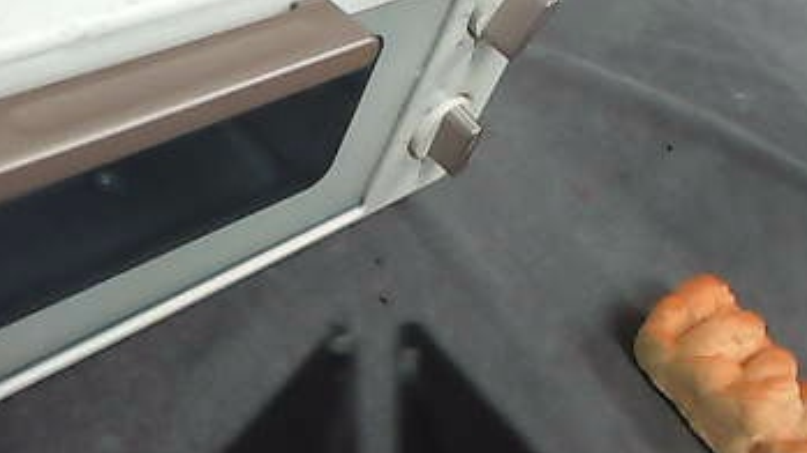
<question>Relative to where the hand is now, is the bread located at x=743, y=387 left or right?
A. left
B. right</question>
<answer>B</answer>
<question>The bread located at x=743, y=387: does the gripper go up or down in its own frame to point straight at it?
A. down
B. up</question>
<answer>A</answer>
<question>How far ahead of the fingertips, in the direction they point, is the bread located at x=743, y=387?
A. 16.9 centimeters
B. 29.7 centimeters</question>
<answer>B</answer>
